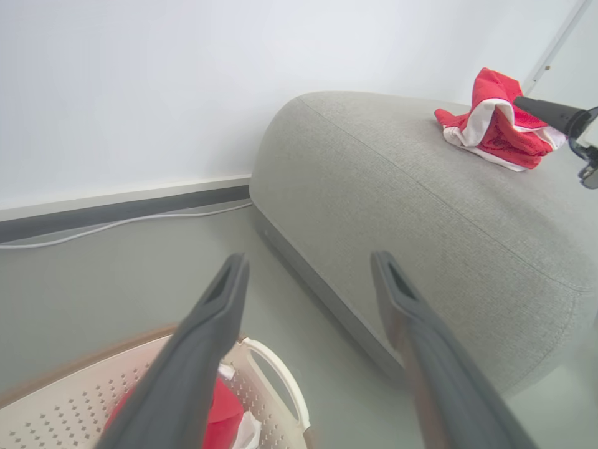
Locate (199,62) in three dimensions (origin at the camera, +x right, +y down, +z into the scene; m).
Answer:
(-0.175, -0.286, 0.553)

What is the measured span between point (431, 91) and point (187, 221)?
3.006 feet

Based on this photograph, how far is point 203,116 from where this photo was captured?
2.063ft

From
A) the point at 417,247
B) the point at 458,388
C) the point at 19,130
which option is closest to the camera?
the point at 458,388

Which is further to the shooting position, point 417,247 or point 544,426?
point 544,426

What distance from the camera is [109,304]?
493 millimetres

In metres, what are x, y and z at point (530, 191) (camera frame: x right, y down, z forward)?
(0.318, -0.046, 0.395)

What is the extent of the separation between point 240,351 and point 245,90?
1.699ft

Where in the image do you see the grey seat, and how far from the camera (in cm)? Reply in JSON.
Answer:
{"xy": [415, 200], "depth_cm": 38.3}

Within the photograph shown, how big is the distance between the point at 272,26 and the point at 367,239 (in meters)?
0.45

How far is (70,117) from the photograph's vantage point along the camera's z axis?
49.4 cm

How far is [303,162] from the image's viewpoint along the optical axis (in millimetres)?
506

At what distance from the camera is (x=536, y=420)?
54.0 cm

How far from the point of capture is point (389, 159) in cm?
42.0

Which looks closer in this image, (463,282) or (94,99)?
(463,282)

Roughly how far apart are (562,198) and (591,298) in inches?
6.60

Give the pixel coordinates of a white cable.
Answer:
(66, 239)

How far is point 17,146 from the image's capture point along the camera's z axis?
0.48 metres

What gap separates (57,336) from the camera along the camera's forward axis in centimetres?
43.2

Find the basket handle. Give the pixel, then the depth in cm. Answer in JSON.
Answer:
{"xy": [283, 386], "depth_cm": 30.9}
